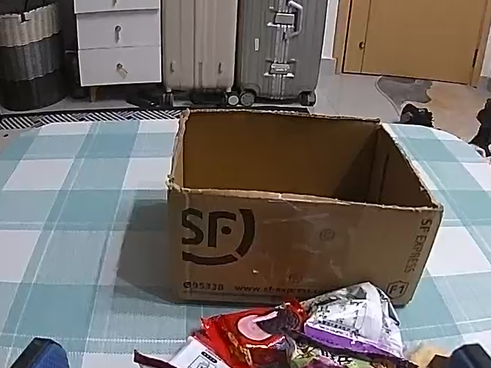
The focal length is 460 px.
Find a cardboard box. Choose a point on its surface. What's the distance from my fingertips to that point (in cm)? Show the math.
Where the fingertips would meet: pixel (257, 347), depth ~ 13.1 cm
Cardboard box: pixel (282, 205), depth ~ 33.4 cm
Ahead = object depth - fingertip depth = 33.4 - 13.1 = 20.3 cm
Right of the fingertips ~ 1.8 cm
Down from the fingertips ~ -5.2 cm
Straight-line distance = sqrt(ahead**2 + right**2 + down**2) = sqrt(20.3**2 + 1.8**2 + (-5.2)**2) = 21.0 cm
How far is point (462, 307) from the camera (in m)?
0.391
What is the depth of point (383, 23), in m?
2.446
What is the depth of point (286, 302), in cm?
38.5
